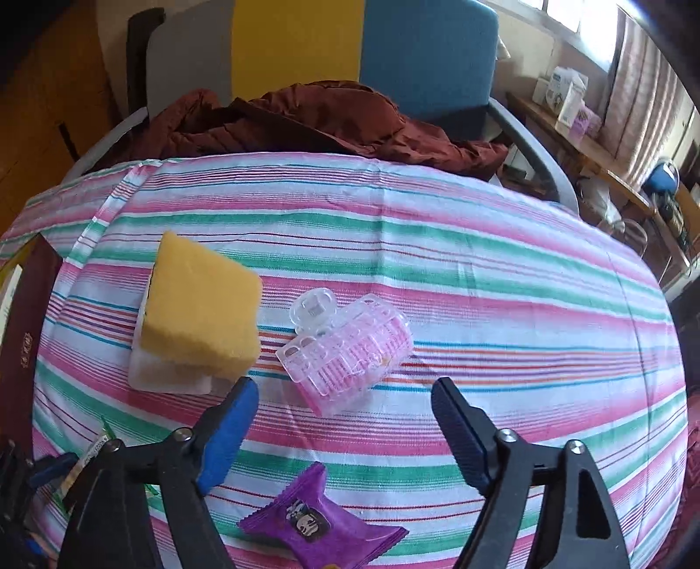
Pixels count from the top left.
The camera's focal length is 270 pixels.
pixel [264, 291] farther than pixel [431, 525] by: 7.1cm.
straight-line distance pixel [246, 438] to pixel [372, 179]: 24.6cm.
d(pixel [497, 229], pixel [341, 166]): 17.2cm.
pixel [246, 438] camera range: 13.3cm.
